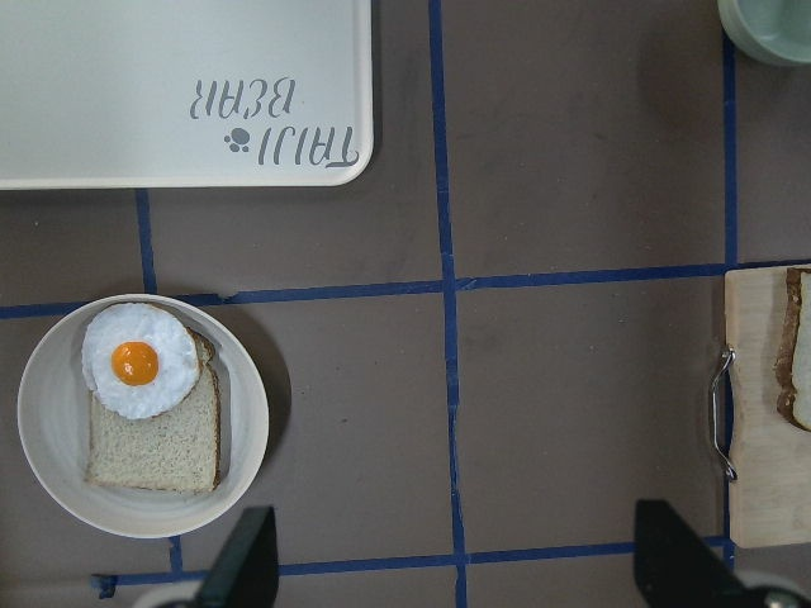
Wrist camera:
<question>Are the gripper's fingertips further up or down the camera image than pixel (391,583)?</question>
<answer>up</answer>
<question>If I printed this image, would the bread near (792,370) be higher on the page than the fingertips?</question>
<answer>yes</answer>
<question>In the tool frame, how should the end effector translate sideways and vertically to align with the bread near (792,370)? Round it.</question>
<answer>right: 30 centimetres, down: 3 centimetres</answer>
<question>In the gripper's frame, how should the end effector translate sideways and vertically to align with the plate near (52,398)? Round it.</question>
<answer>left: 31 centimetres, down: 6 centimetres</answer>
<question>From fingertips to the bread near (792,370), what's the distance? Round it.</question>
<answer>45 centimetres</answer>
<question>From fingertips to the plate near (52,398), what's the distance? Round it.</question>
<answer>44 centimetres</answer>
